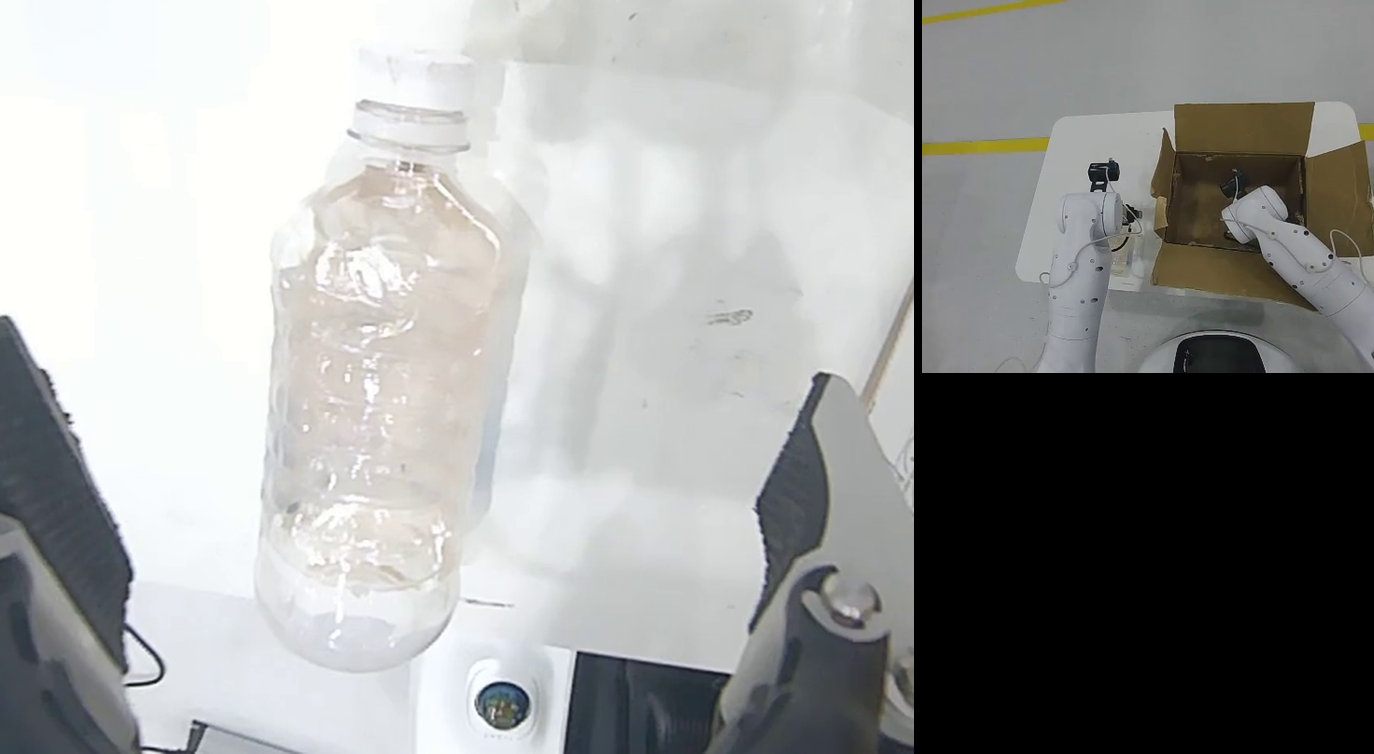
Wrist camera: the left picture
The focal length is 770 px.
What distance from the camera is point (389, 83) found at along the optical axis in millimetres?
176

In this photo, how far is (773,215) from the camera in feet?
0.73

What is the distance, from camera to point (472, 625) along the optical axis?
0.31 m

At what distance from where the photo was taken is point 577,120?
0.22 metres

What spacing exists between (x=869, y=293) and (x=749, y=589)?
11.8 centimetres

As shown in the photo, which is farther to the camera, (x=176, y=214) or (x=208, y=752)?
(x=208, y=752)

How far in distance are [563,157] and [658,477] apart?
0.12m

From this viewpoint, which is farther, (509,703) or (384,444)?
(509,703)

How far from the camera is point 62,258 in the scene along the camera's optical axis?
9.84 inches

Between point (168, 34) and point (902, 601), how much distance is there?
22.3 centimetres

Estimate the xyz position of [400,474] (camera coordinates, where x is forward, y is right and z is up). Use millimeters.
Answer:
(213, -16, -27)

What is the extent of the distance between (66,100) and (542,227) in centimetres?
15.2

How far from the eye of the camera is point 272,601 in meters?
0.23

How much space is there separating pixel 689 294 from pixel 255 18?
0.500 feet

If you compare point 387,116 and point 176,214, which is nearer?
point 387,116

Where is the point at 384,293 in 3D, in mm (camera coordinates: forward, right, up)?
(188, -18, 21)

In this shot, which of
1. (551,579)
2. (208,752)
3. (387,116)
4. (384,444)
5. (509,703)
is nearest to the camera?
(387,116)

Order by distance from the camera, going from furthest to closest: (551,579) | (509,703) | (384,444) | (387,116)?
(509,703) → (551,579) → (384,444) → (387,116)

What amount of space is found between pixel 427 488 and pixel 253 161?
4.42 inches

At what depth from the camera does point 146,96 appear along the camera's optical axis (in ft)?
0.73

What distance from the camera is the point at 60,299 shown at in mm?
257

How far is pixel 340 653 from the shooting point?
23.0 cm

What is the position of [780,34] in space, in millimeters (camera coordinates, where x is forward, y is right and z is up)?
(201, 87, 92)
